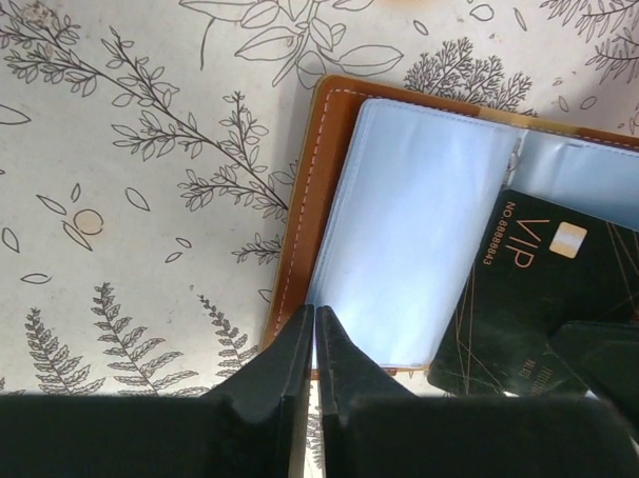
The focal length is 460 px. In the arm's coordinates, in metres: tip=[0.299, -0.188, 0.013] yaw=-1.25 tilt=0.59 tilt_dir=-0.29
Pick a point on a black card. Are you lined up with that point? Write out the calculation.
Black card: at (547, 295)
Spot straight below the gripper: (306, 302)
Error right in the picture ~ 0.081 m
Error up in the picture ~ 0.000 m
Picture right, in the arm's axes = (cos(yaw), sin(yaw)) = (cos(-1.25), sin(-1.25)) = (0.315, -0.949)
Picture up, in the arm's axes = (-sin(yaw), cos(yaw)) = (0.949, 0.315)
Move = error right * picture right + error up * picture up = 0.081 * (0.315, -0.949) + 0.000 * (0.949, 0.315) = (0.026, -0.077) m
Goal = tip + move = (0.299, -0.188) + (0.026, -0.077) = (0.325, -0.265) m
Length of the move = sqrt(0.026**2 + (-0.077)**2) = 0.081 m
Lined up (within 0.02 m)? 0.081 >= 0.02, so no
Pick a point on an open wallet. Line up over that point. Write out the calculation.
Open wallet: at (400, 221)
Spot straight below the gripper: (306, 302)
Error right in the picture ~ 0.029 m
Error up in the picture ~ 0.028 m
Picture right, in the arm's axes = (cos(yaw), sin(yaw)) = (cos(-1.25), sin(-1.25)) = (0.315, -0.949)
Picture up, in the arm's axes = (-sin(yaw), cos(yaw)) = (0.949, 0.315)
Move = error right * picture right + error up * picture up = 0.029 * (0.315, -0.949) + 0.028 * (0.949, 0.315) = (0.036, -0.019) m
Goal = tip + move = (0.299, -0.188) + (0.036, -0.019) = (0.335, -0.207) m
Length of the move = sqrt(0.036**2 + (-0.019)**2) = 0.041 m
Lined up before the move (within 0.02 m)? 0.041 >= 0.02, so no
